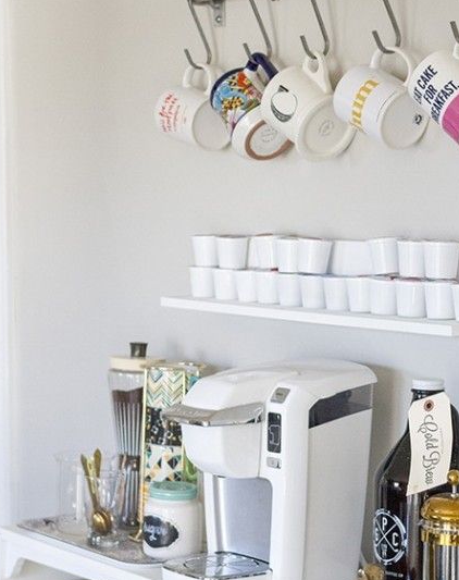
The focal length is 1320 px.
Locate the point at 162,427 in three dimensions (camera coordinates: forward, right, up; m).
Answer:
(2.23, -0.11, -0.23)

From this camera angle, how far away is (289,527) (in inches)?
73.1

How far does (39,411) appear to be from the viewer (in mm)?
2747

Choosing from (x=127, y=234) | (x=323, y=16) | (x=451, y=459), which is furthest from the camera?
(x=127, y=234)

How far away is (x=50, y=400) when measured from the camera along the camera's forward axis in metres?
2.72

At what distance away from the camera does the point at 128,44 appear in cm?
249

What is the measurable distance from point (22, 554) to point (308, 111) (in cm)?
93

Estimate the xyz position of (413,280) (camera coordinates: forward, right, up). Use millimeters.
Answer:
(1861, 261, 14)

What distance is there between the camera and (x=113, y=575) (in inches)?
81.7

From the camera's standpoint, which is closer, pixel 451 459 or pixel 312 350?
pixel 451 459

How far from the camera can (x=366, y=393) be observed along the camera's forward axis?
1944mm

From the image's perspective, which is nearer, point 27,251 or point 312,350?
point 312,350

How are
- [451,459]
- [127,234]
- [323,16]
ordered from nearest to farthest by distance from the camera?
1. [451,459]
2. [323,16]
3. [127,234]

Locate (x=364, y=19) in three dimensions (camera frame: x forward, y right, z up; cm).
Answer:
(201, 21, 41)

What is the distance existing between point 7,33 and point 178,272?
71 cm

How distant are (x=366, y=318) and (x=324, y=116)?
343 mm

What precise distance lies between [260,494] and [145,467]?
0.35 m

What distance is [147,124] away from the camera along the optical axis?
2.46 metres

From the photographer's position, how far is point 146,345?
2356 mm

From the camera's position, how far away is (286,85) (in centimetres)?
203

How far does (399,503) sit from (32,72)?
136 cm

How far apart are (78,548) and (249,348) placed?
0.44 metres
